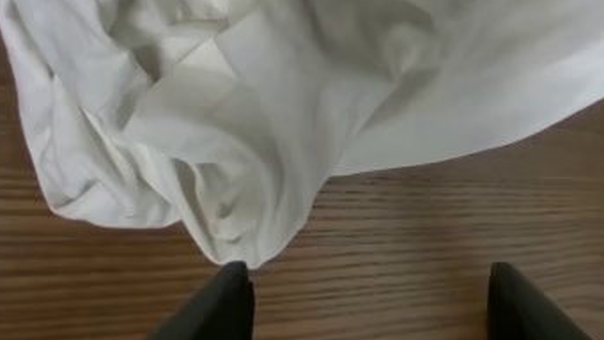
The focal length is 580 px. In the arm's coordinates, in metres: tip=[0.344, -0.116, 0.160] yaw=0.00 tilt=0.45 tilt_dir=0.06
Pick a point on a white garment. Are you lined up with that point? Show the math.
White garment: pixel (257, 50)
Where the gripper would land: (203, 30)
Gap right in the image ≈ 0.019 m
Gap up in the image ≈ -0.011 m
Image right, in the arm's axes = (cos(yaw), sin(yaw)) = (cos(0.00), sin(0.00)) = (1.000, 0.000)
Image up, in the arm's axes = (-sin(yaw), cos(yaw)) = (0.000, 1.000)
Move = gap right × image right + gap up × image up = 0.019 × (1.000, 0.000) + (-0.011) × (0.000, 1.000) = (0.019, -0.011) m
New position = tip + move = (0.344, -0.116) + (0.019, -0.011) = (0.363, -0.127) m
Length of the move = √(0.019² + (-0.011)²) = 0.022 m
Lined up (within 0.02 m)? 0.022 ≥ 0.02, so no
